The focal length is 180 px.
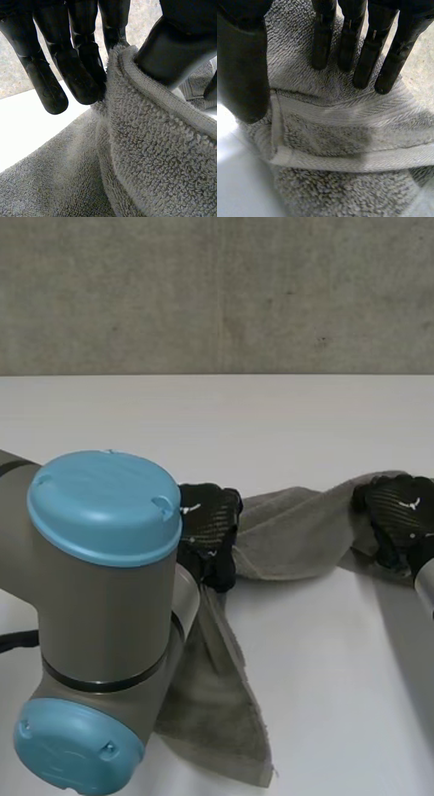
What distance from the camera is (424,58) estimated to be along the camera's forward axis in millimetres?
534

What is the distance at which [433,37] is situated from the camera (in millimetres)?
514

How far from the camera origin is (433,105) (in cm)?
54.8

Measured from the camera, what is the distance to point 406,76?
0.562 metres
